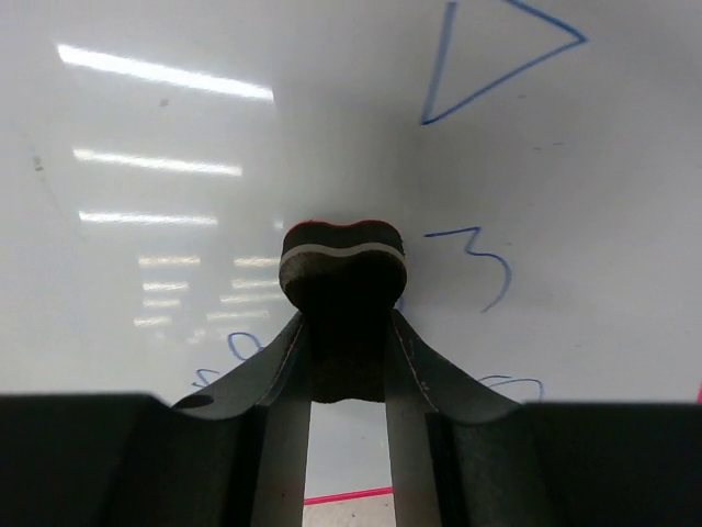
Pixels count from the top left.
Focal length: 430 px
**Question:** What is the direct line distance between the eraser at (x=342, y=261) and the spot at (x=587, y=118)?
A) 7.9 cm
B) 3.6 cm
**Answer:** A)

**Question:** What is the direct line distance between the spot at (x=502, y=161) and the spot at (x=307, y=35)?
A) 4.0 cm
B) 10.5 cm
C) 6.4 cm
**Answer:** C)

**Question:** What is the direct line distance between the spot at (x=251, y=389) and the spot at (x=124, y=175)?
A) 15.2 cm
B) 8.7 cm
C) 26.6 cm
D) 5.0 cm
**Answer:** B)

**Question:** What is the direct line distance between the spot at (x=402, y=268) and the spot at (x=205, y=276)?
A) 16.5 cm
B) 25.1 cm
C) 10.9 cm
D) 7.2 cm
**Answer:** D)

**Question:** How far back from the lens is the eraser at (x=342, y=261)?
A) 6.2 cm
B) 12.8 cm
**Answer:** B)

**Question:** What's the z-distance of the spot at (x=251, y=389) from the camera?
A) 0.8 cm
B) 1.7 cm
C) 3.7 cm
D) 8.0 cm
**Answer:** D)

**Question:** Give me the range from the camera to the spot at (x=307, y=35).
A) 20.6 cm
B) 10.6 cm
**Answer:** B)

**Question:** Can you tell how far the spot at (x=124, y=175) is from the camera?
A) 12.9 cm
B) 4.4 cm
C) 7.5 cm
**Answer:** A)

